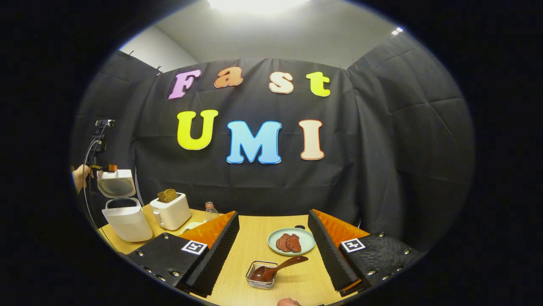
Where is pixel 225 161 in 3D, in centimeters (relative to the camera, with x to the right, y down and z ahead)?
(-28.4, 3.9, 80.9)

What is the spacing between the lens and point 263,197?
800 millimetres

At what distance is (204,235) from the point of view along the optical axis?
0.084 meters

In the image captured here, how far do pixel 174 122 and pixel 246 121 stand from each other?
0.547 meters

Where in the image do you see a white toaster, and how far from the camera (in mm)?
[172, 210], 445 mm

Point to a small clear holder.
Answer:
(258, 280)

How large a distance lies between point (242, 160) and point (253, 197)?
26.7 centimetres

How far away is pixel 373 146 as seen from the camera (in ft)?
2.186

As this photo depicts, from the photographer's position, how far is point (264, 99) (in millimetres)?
840

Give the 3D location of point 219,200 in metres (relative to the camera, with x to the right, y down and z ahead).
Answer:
(-0.334, 0.330, 0.796)

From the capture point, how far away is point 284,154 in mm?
819

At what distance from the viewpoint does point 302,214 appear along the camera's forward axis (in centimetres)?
79.1

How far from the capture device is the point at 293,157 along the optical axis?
0.819 meters

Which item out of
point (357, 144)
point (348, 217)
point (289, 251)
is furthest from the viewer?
point (357, 144)

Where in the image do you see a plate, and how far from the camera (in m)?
[305,246], 0.395 m

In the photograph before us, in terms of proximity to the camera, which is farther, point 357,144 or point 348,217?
point 357,144

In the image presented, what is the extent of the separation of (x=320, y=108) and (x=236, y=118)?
56.9 centimetres

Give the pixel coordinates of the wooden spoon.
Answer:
(278, 267)

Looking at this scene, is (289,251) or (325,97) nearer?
(289,251)

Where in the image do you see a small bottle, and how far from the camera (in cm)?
(211,210), 42.7 cm

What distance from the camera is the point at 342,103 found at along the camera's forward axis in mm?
857

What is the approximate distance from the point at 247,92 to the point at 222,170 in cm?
61.3
